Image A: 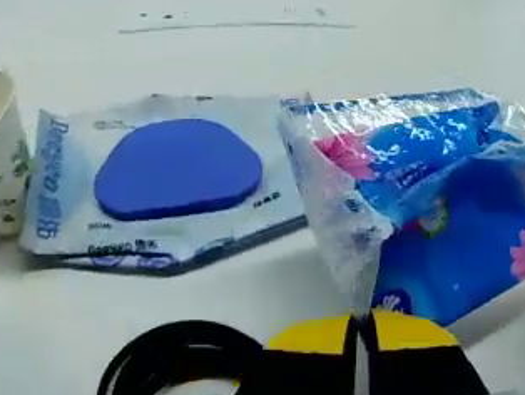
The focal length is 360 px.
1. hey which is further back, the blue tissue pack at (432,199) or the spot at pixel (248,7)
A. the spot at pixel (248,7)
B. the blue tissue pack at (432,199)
A.
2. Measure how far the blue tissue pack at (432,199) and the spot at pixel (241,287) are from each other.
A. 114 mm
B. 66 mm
A.
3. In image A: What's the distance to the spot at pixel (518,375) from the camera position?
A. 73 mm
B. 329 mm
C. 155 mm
C.
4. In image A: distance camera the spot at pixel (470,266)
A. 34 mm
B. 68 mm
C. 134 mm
C.
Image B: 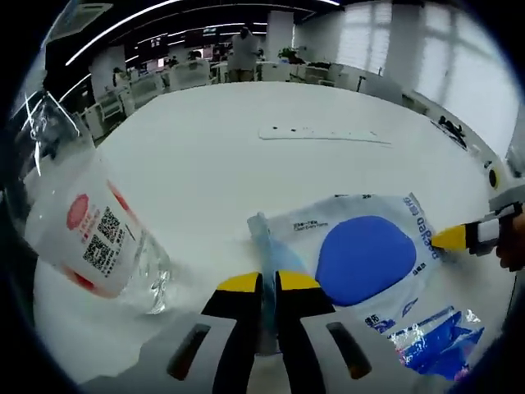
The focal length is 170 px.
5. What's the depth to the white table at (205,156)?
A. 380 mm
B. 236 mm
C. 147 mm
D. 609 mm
B.
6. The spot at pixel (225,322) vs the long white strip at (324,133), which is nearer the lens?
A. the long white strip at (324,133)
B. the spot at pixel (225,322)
B.
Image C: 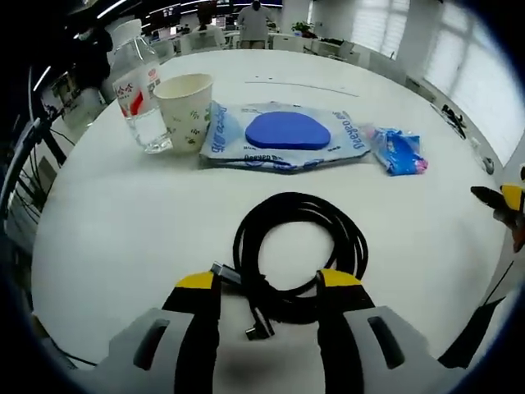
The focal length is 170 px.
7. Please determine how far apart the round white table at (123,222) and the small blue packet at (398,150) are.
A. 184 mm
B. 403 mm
B.
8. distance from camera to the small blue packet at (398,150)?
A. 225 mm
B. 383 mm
A.
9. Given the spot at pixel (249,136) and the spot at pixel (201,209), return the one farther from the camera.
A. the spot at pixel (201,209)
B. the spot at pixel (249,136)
B.
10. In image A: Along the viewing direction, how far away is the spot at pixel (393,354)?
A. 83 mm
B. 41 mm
A.
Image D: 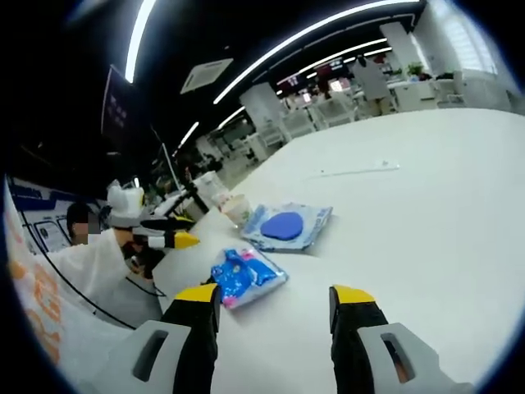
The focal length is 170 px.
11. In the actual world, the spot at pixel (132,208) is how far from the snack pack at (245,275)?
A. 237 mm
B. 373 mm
A.
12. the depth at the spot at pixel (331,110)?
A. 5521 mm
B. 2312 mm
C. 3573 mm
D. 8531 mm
B.
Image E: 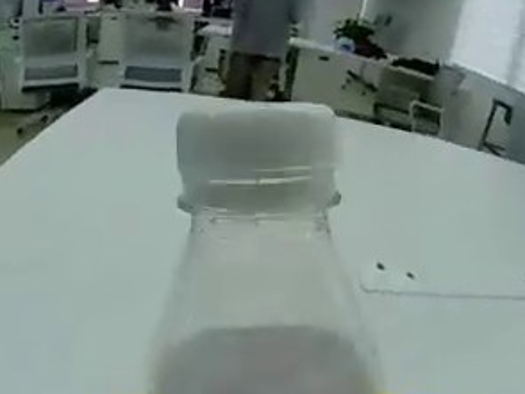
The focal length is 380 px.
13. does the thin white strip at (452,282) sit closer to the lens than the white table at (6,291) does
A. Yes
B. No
B.
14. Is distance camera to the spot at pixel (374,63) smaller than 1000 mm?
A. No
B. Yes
A.
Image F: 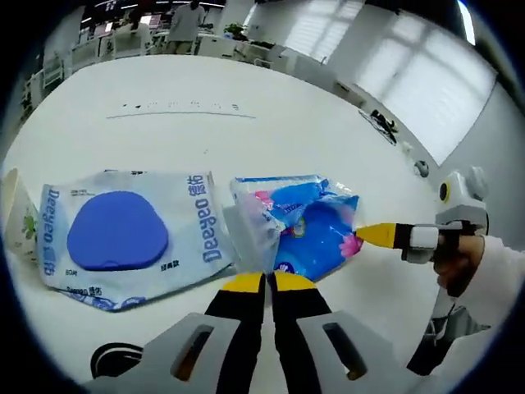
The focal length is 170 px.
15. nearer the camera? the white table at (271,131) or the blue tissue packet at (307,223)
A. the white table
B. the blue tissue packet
B.
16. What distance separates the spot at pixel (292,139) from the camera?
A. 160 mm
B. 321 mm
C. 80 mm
B.
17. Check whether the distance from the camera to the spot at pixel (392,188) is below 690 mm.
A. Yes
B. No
A.
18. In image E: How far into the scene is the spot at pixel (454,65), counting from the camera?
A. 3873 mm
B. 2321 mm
A.
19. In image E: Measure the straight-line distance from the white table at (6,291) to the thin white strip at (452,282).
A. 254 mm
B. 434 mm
B.
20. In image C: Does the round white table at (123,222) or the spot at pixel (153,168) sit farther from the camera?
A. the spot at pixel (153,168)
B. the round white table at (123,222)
A.
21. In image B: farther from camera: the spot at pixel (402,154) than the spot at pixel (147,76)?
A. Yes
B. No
B.
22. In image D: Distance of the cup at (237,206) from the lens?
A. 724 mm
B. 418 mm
B.
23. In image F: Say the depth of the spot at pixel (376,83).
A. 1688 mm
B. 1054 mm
A.
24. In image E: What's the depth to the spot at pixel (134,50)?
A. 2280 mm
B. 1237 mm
A.
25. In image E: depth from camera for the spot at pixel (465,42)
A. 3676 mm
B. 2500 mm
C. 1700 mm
A.
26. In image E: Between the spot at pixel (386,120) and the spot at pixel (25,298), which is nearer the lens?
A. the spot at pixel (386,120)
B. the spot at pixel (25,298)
B.
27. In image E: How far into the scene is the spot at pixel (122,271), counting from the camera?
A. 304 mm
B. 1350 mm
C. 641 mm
A.
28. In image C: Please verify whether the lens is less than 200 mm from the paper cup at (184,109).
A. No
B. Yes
B.
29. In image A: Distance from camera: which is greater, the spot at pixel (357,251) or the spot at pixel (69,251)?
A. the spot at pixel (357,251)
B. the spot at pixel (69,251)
B.
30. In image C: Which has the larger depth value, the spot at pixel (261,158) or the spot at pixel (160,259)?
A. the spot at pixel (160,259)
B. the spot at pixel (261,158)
B.
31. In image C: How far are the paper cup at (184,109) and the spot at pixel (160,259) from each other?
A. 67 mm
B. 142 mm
B.
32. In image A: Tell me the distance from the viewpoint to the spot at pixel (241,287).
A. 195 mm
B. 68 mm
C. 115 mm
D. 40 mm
A.
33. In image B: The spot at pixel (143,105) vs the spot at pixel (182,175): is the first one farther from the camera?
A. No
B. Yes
B.
